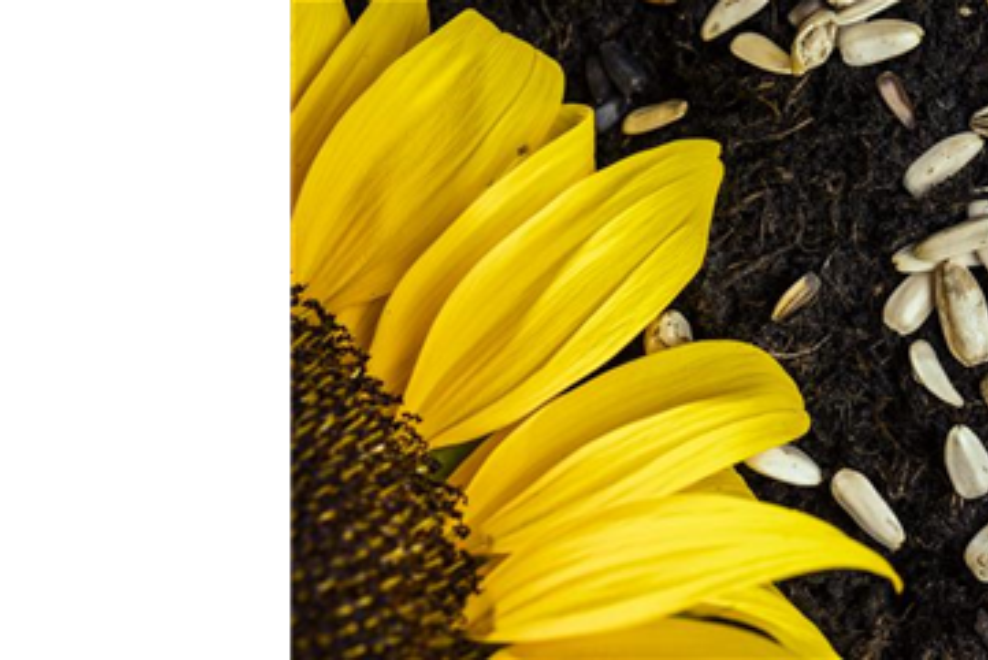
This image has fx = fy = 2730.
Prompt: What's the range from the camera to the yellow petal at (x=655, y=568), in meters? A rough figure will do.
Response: About 0.34 meters.

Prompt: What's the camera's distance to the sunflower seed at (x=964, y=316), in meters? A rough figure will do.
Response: About 0.38 meters.

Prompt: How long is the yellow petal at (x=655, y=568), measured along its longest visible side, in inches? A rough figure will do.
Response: About 2 inches.

